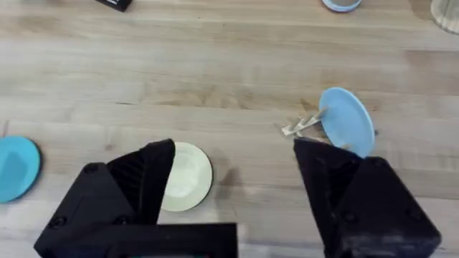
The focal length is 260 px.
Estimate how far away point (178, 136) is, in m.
0.467
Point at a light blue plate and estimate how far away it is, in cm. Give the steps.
Location: (19, 153)
Opposite edges: (20, 136), (20, 196)
Size in pixels = 196 - 136 = 60 px
True size: about 10.5 cm
Depth = focal length * true size / size in pixels = 260 * 10.5 / 60 = 45.5 cm
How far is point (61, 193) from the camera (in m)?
0.446
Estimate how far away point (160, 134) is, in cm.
46.9
